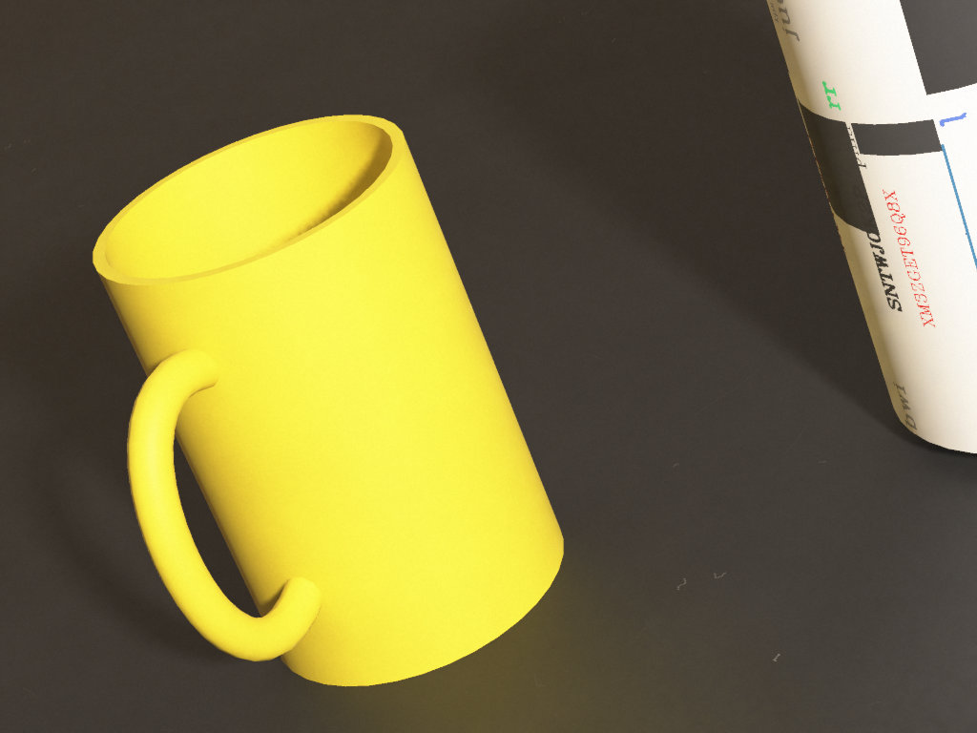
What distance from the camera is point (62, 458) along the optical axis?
751mm

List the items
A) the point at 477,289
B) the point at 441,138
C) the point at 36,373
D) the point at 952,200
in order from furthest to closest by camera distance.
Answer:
the point at 441,138 > the point at 36,373 > the point at 477,289 > the point at 952,200

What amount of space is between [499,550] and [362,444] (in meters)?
0.048

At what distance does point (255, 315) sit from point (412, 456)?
52 millimetres

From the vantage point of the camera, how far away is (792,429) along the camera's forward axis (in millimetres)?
617

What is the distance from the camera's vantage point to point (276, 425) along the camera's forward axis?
548mm

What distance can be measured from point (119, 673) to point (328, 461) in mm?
112

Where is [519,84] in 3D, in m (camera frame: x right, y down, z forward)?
(0.011, -0.103, 0.892)

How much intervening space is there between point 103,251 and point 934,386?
19.5cm

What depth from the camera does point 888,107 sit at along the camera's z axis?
0.525m

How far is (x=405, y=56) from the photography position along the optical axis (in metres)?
0.961

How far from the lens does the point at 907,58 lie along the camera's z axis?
1.694ft

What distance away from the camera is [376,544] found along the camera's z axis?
0.563m

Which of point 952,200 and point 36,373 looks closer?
point 952,200

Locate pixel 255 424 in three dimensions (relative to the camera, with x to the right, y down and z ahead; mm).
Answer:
(-53, 13, 549)

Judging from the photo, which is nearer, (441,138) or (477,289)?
(477,289)

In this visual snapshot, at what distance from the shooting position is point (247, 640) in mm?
548
